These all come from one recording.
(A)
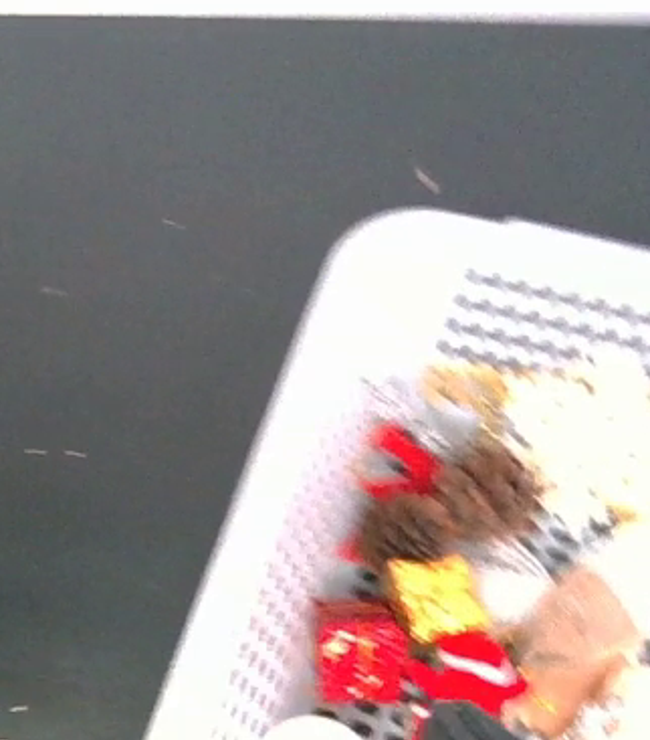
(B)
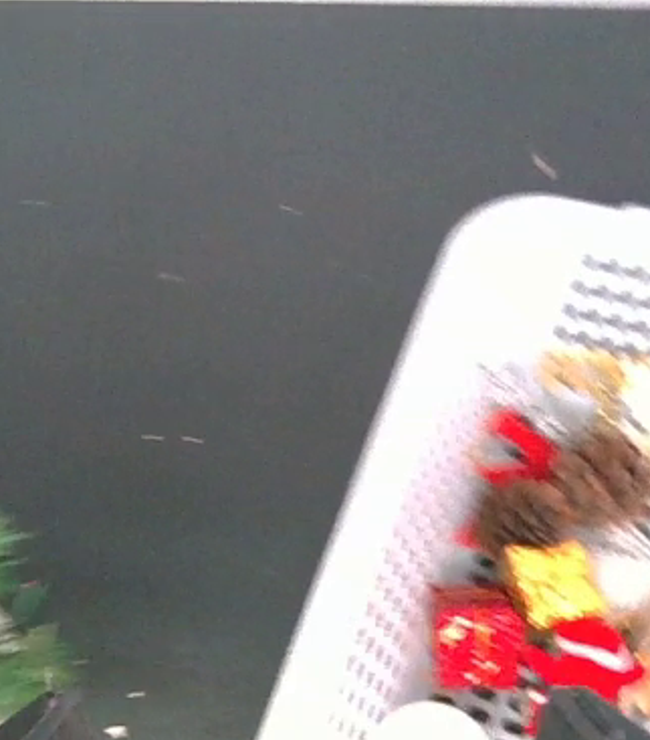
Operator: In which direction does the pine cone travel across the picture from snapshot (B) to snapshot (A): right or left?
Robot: Left.
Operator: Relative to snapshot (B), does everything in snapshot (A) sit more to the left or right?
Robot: Left.
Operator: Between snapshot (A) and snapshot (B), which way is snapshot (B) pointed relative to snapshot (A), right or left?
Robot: Left.
